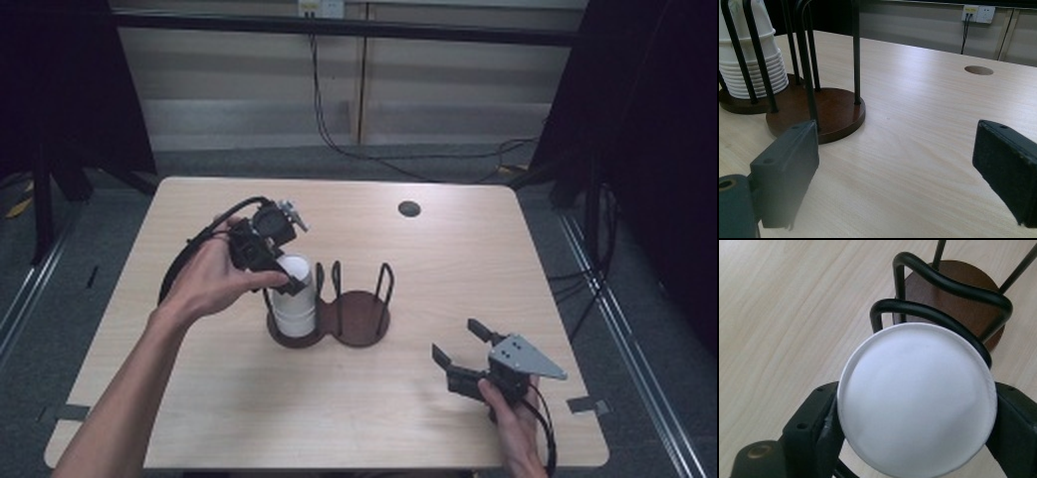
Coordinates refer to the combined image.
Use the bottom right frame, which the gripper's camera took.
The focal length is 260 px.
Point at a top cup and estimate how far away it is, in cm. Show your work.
Position in the image: (917, 400)
Opposite edges: (842, 430), (990, 371)
Apparent size = √((990 - 842)² + (430 - 371)²) = 159 px
True size ≈ 5.2 cm
Distance = focal length × true size / apparent size = 260 × 5.2 / 159 = 8.5 cm
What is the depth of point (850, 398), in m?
0.086
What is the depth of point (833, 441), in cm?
8.4
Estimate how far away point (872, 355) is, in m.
0.087
